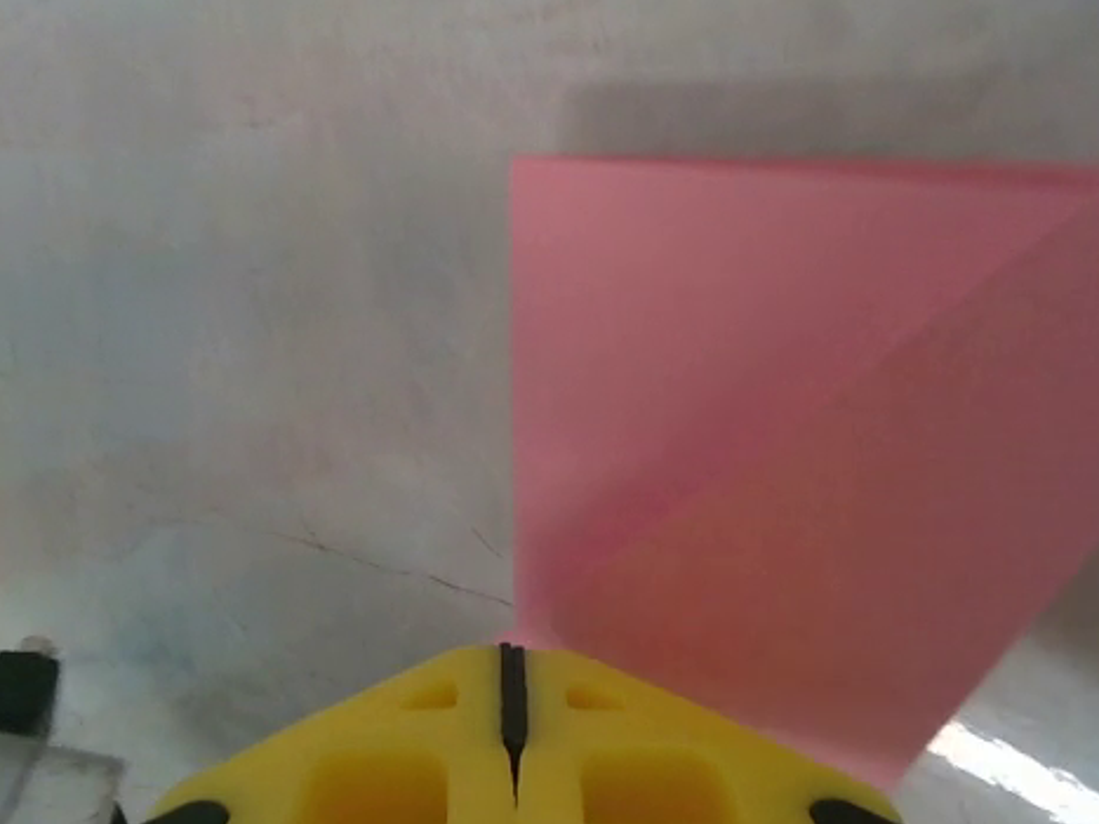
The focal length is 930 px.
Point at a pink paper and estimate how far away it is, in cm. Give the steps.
Location: (838, 408)
Edge pixels: (875, 170), (928, 738)
Size in pixels = sqrt((928 - 875)^2 + (738 - 170)^2) = 570 px
Physical size: about 6.4 cm
Depth = focal length * physical size / size in pixels = 930 * 6.4 / 570 = 10.4 cm
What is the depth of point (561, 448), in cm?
13.3
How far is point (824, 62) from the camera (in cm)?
10.1
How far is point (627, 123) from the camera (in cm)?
11.9
